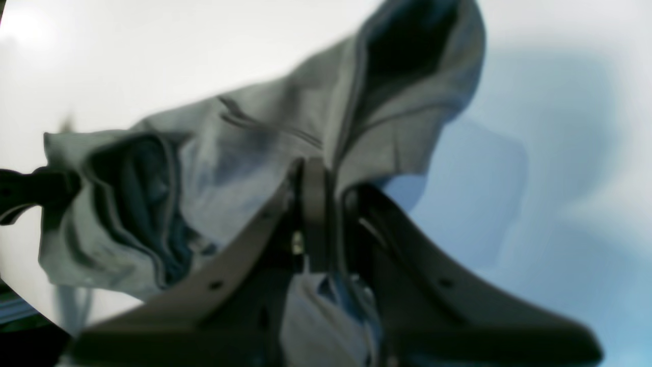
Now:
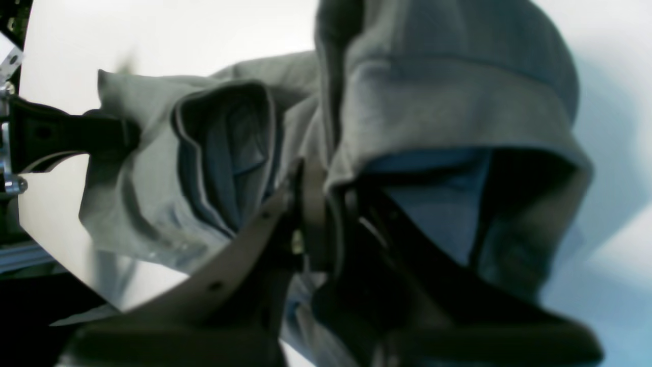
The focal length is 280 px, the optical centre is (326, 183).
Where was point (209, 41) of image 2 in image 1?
[130, 96]
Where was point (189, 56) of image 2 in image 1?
[116, 111]
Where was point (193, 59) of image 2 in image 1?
[120, 113]
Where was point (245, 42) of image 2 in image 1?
[156, 94]
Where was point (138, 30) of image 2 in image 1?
[75, 93]
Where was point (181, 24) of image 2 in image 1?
[108, 85]
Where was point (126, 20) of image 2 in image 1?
[64, 85]
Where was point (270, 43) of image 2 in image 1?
[173, 94]
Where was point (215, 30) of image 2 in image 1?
[134, 88]
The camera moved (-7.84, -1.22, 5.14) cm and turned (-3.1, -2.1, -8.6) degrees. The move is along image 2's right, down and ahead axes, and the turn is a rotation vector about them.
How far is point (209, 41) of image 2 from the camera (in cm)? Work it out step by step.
In image 1: (130, 96)
Lens distortion: small
Corrected for the turn = (130, 96) rotated by (3.1, 2.1, 8.6) degrees = (157, 54)
Shift in x = 157 - 209 = -52 px
Pixels from centre = 157 - 326 = -169 px
Depth = (focal length * move right - pixels from centre * move ahead) / shift = (280 * (-7.84) - (-169) * 5.14) / (-52) = (-2195.2 - (-868.66)) / (-52) = -1326.54 / (-52) = 25.5 cm
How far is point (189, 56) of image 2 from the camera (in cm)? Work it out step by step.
In image 1: (116, 111)
Lens distortion: small
Corrected for the turn = (116, 111) rotated by (3.1, 2.1, 8.6) degrees = (142, 67)
Shift in x = 142 - 189 = -47 px
Pixels from centre = 142 - 326 = -184 px
Depth = (focal length * move right - pixels from centre * move ahead) / shift = (280 * (-7.84) - (-184) * 5.14) / (-47) = (-2195.2 - (-945.76)) / (-47) = -1249.44 / (-47) = 26.6 cm
